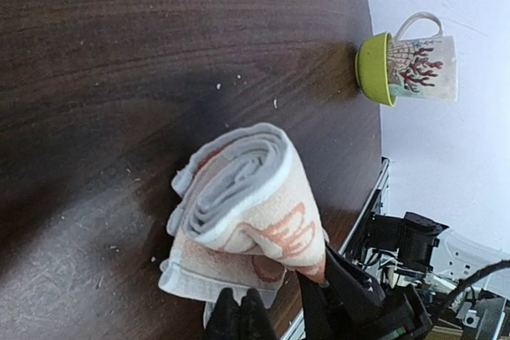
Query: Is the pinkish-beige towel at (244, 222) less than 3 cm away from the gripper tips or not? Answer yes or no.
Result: no
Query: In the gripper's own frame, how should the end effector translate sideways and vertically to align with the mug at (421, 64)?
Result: right: 23.7 cm, up: 5.2 cm
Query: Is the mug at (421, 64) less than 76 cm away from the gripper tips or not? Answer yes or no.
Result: yes
